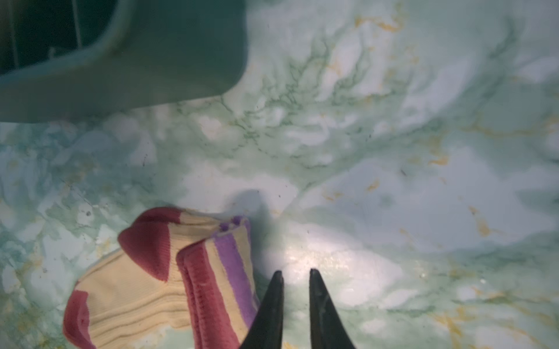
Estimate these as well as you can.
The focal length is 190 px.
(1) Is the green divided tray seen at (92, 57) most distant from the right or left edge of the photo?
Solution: right
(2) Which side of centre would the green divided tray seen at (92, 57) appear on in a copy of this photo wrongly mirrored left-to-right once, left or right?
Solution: right
